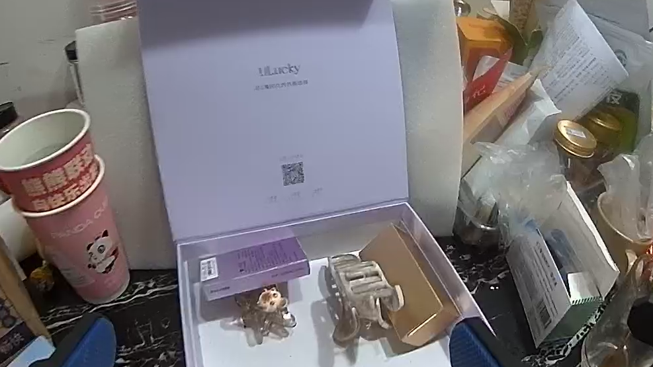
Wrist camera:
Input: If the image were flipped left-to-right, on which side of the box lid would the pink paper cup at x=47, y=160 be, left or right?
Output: right
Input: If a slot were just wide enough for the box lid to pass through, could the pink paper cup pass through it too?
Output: yes
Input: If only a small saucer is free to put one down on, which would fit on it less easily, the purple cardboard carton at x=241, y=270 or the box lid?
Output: the box lid
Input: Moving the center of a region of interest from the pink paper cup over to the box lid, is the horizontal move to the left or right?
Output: right
